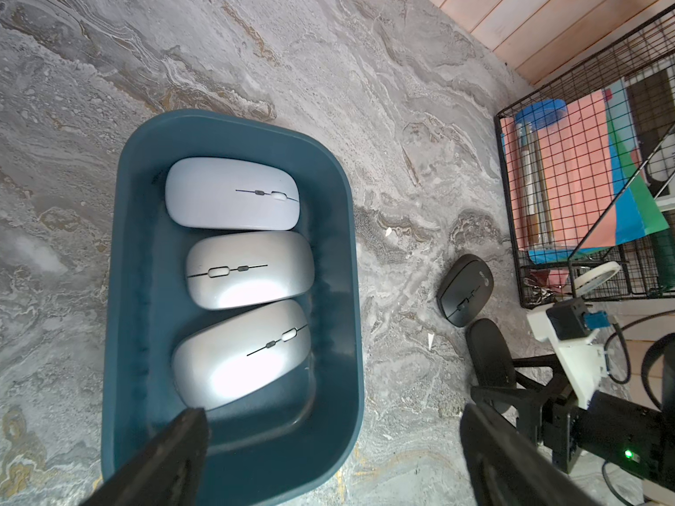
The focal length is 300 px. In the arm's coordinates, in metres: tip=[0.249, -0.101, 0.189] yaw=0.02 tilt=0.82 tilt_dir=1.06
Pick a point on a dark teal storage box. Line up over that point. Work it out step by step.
Dark teal storage box: pixel (284, 433)
Going straight down, the gripper lands at: (239, 359)
Offset right in the picture ~ 0.047 m
Offset up in the picture ~ -0.062 m
Picture right, in the arm's axes = (cos(yaw), sin(yaw)) = (cos(0.02), sin(0.02)) = (1.000, 0.020)
Picture up, in the arm's axes = (-sin(yaw), cos(yaw)) = (-0.020, 1.000)
Move = offset right * picture right + offset up * picture up = 0.047 * (1.000, 0.020) + (-0.062) * (-0.020, 1.000) = (0.048, -0.061) m
Goal = tip + move = (0.249, -0.101) + (0.048, -0.061) = (0.297, -0.162) m
Distance to move = sqrt(0.048**2 + (-0.061)**2) = 0.078 m
Already lined up (within 0.02 m)? 0.078 >= 0.02, so no
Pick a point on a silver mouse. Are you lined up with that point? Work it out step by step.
Silver mouse: pixel (225, 361)
Going straight down, the gripper lands at: (239, 359)
Offset right in the picture ~ -0.009 m
Offset up in the picture ~ -0.001 m
Picture right, in the arm's axes = (cos(yaw), sin(yaw)) = (cos(0.02), sin(0.02)) = (1.000, 0.020)
Picture up, in the arm's axes = (-sin(yaw), cos(yaw)) = (-0.020, 1.000)
Move = offset right * picture right + offset up * picture up = -0.009 * (1.000, 0.020) + (-0.001) * (-0.020, 1.000) = (-0.009, -0.001) m
Goal = tip + move = (0.249, -0.101) + (-0.009, -0.001) = (0.240, -0.102) m
Distance to move = sqrt((-0.009)**2 + (-0.001)**2) = 0.009 m
Lined up (within 0.02 m)? 0.009 < 0.02, so yes
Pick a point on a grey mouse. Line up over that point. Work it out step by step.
Grey mouse: pixel (463, 294)
Going straight down, the gripper lands at: (239, 359)
Offset right in the picture ~ 0.260 m
Offset up in the picture ~ 0.054 m
Picture right, in the arm's axes = (cos(yaw), sin(yaw)) = (cos(0.02), sin(0.02)) = (1.000, 0.020)
Picture up, in the arm's axes = (-sin(yaw), cos(yaw)) = (-0.020, 1.000)
Move = offset right * picture right + offset up * picture up = 0.260 * (1.000, 0.020) + 0.054 * (-0.020, 1.000) = (0.259, 0.059) m
Goal = tip + move = (0.249, -0.101) + (0.259, 0.059) = (0.508, -0.042) m
Distance to move = sqrt(0.259**2 + 0.059**2) = 0.266 m
Already lined up (within 0.02 m)? 0.266 >= 0.02, so no
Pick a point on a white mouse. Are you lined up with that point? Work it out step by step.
White mouse: pixel (223, 193)
Going straight down, the gripper lands at: (239, 359)
Offset right in the picture ~ -0.021 m
Offset up in the picture ~ 0.122 m
Picture right, in the arm's axes = (cos(yaw), sin(yaw)) = (cos(0.02), sin(0.02)) = (1.000, 0.020)
Picture up, in the arm's axes = (-sin(yaw), cos(yaw)) = (-0.020, 1.000)
Move = offset right * picture right + offset up * picture up = -0.021 * (1.000, 0.020) + 0.122 * (-0.020, 1.000) = (-0.023, 0.122) m
Goal = tip + move = (0.249, -0.101) + (-0.023, 0.122) = (0.226, 0.021) m
Distance to move = sqrt((-0.023)**2 + 0.122**2) = 0.124 m
Lined up (within 0.02 m)? 0.124 >= 0.02, so no
